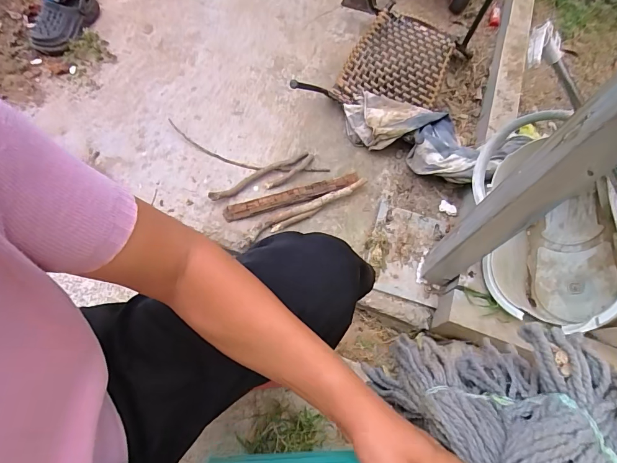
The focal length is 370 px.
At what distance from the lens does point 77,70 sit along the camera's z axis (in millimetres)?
1116

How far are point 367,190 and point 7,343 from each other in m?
0.844

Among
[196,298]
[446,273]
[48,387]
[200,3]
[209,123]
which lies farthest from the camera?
[200,3]

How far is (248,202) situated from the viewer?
3.016ft

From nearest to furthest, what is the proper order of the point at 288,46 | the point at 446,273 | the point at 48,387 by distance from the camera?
the point at 48,387
the point at 446,273
the point at 288,46

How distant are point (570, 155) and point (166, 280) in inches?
19.47

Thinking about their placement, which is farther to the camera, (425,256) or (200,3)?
(200,3)

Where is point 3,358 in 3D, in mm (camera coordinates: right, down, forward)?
(-189, 79, 230)

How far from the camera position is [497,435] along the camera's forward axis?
12.20 inches

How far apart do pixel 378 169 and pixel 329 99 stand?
27.1 centimetres

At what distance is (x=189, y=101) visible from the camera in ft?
3.636

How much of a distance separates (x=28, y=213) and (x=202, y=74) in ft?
3.475

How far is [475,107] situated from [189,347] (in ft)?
3.541

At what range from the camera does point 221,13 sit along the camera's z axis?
132.6 centimetres

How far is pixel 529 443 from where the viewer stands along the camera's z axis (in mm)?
279

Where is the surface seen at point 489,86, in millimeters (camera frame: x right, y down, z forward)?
(545, -437, 1118)

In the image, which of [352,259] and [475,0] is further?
[475,0]

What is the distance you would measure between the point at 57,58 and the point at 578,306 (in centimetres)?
157.2

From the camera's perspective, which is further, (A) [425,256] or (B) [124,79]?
(B) [124,79]

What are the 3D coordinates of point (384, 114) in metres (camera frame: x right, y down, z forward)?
(0.206, -0.317, 1.006)

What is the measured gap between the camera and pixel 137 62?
1148 mm

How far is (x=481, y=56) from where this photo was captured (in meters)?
1.196

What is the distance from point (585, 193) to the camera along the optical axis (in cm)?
90.6
